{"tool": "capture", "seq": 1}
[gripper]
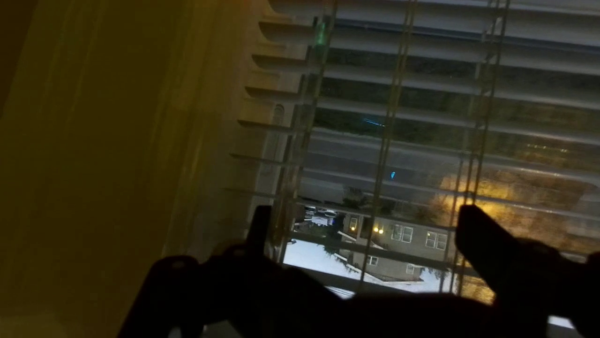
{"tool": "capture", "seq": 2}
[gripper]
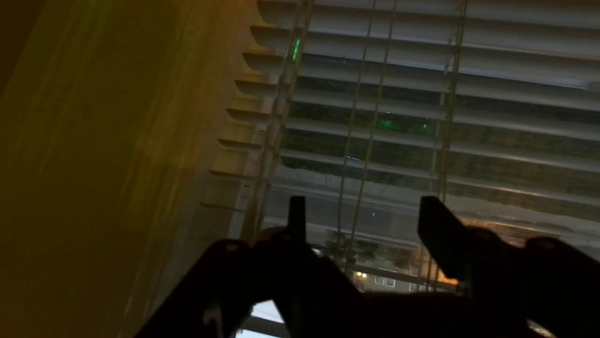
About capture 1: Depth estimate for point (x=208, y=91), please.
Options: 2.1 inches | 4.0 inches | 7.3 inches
7.3 inches
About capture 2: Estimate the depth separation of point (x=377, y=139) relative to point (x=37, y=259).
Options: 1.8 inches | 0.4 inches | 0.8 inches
1.8 inches
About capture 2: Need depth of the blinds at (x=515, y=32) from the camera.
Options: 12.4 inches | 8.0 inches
8.0 inches
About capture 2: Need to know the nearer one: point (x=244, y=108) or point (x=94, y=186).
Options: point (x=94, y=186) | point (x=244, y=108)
point (x=94, y=186)
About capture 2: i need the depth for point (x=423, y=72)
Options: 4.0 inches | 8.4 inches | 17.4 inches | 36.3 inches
8.4 inches
